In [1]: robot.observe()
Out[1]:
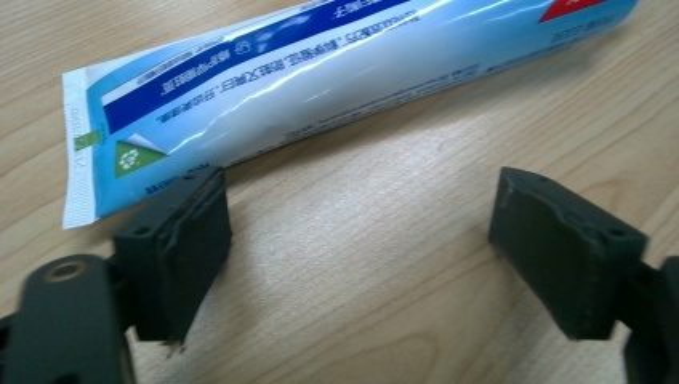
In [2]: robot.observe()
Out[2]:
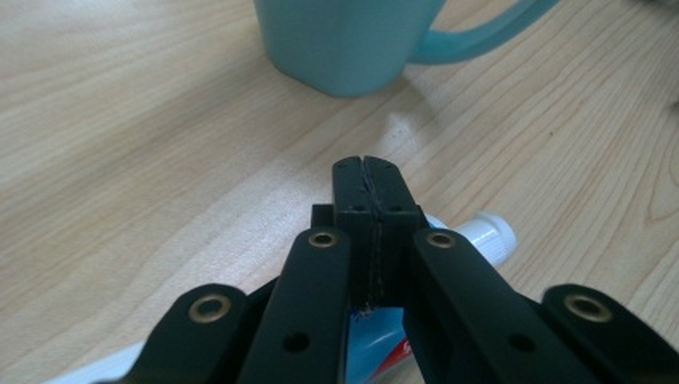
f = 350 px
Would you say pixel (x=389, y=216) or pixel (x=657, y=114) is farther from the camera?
pixel (x=657, y=114)

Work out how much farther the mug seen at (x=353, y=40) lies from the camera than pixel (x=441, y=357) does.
around 0.057 m

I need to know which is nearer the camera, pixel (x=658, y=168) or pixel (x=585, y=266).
pixel (x=585, y=266)

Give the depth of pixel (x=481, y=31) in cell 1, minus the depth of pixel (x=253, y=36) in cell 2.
-0.060 m

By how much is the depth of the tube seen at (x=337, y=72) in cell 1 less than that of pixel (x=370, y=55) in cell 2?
0.031 m

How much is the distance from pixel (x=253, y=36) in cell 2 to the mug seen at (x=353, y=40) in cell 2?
around 0.065 m

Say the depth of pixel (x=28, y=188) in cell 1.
around 0.108 m

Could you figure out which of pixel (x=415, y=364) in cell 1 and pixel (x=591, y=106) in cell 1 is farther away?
pixel (x=591, y=106) in cell 1

